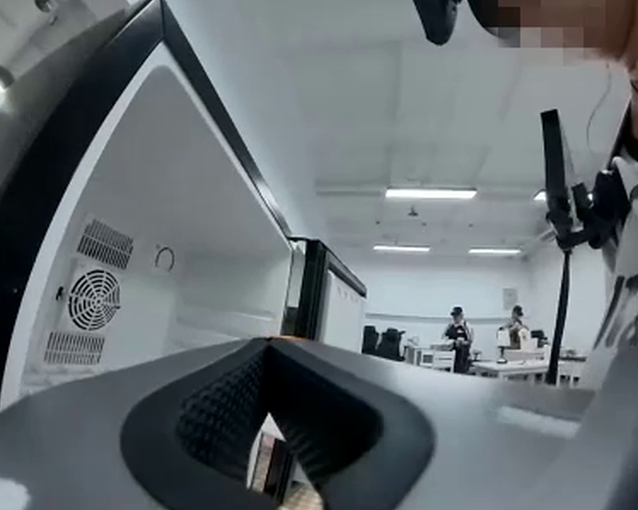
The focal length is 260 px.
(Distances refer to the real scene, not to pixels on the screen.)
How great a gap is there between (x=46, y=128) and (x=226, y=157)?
14.9cm

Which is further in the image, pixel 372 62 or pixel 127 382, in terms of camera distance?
pixel 372 62

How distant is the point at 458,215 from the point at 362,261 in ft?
9.44

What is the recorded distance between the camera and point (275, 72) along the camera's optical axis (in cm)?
244.4

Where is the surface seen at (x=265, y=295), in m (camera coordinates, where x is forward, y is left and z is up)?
(0.428, 0.089, -0.070)

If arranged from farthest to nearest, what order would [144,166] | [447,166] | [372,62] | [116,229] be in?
[447,166]
[372,62]
[116,229]
[144,166]

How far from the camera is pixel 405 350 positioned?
20.989ft

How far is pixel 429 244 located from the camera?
22.825 ft

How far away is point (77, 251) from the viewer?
9.07 inches

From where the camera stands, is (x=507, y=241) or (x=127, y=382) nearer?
(x=127, y=382)

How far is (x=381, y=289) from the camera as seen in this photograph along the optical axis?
281.87 inches

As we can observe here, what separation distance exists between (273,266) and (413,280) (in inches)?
287.19

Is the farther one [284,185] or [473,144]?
[473,144]

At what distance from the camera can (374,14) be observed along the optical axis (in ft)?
6.28

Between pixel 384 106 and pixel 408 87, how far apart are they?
0.41 metres

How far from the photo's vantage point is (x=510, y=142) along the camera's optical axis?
11.102 feet

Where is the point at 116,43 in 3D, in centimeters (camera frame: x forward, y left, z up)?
(7.0, 9.0, 9.6)

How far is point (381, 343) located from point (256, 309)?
6.83 m

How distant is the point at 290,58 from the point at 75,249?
314.8 cm

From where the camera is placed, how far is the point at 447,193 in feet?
11.51

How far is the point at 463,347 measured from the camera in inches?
140.99

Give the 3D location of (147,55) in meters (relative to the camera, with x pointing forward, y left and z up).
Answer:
(0.090, 0.086, 0.103)

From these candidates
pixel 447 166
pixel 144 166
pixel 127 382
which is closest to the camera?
pixel 127 382
